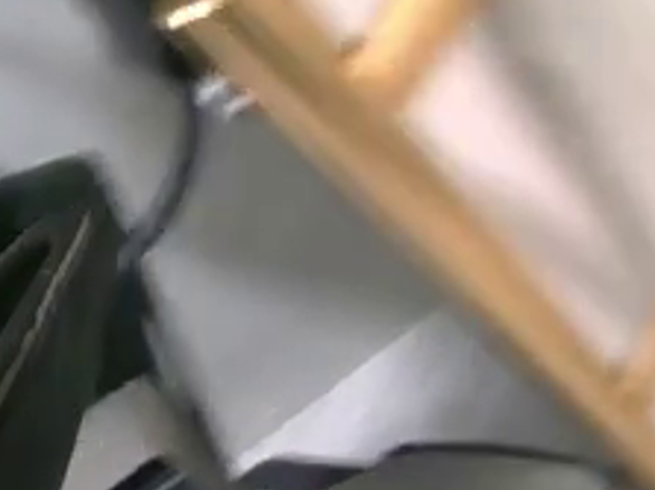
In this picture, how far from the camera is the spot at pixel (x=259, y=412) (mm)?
1028 mm.
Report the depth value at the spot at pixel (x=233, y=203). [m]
0.847 m.
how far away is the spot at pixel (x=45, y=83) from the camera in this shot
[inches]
28.8 in.
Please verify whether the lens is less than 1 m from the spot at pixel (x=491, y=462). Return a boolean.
True
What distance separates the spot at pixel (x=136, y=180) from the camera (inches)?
31.6 in.
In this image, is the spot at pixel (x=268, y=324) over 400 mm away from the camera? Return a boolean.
True
